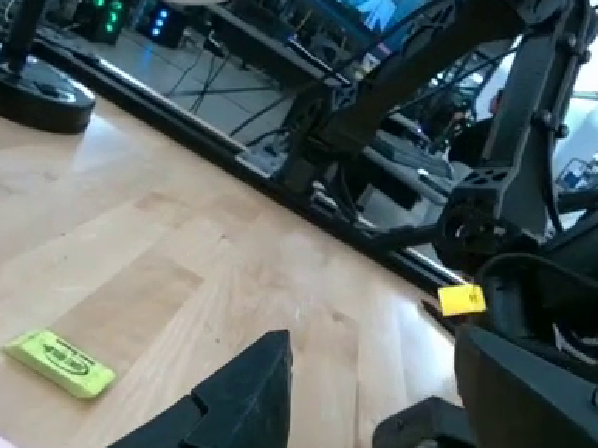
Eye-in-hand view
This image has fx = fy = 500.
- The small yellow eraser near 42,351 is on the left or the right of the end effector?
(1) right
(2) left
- 2
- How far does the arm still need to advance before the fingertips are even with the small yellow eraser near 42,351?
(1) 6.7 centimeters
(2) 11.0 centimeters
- 2
